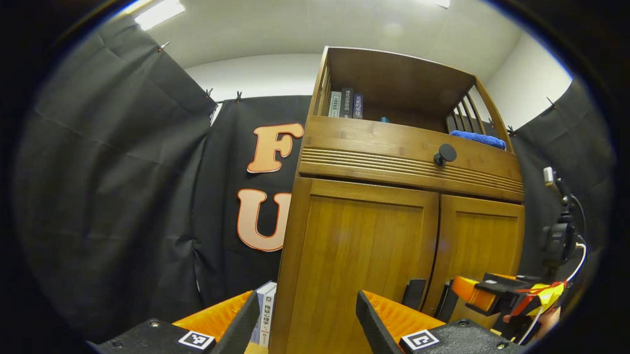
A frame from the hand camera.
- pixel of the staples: can't see any staples
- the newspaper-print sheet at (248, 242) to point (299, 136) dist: not in frame
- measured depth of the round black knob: 29.1 cm
